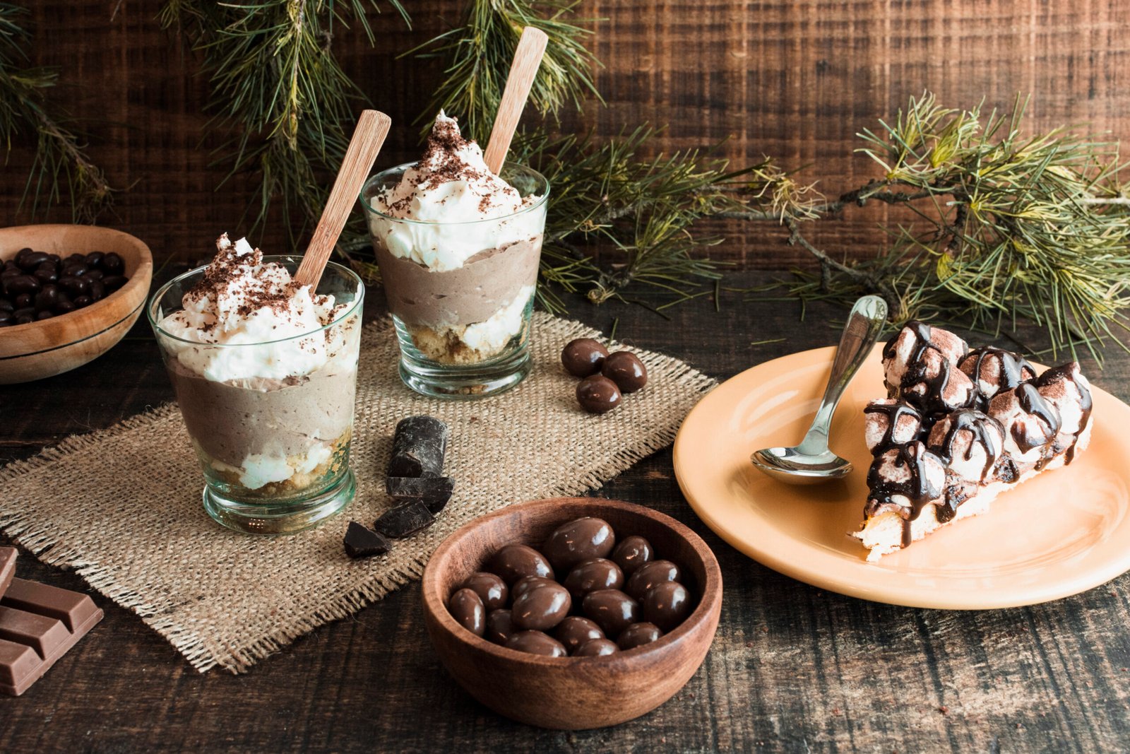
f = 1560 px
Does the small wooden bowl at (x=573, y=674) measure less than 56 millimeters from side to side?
no
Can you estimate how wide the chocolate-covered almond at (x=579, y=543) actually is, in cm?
Somewhere near 1.6 centimeters.
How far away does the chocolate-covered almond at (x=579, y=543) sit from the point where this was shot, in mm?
602 millimeters or so.
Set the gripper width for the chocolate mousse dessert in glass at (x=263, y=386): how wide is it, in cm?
My estimate is 7.6 centimeters.
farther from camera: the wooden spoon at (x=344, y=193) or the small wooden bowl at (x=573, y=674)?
Looks like the wooden spoon.
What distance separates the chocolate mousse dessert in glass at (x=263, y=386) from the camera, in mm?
The camera is 639 millimeters from the chocolate mousse dessert in glass at (x=263, y=386).
